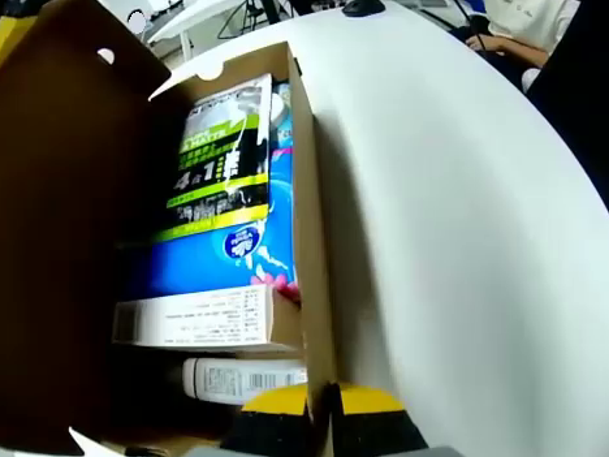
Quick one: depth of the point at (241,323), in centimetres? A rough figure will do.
It's roughly 12 centimetres from the lens.

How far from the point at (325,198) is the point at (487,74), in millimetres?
About 281 millimetres apart.

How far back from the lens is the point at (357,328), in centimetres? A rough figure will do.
Roughly 16 centimetres.

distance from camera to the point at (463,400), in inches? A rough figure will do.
Looks like 5 inches.

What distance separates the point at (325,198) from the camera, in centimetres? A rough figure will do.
Roughly 22 centimetres.

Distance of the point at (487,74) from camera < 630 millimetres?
Yes

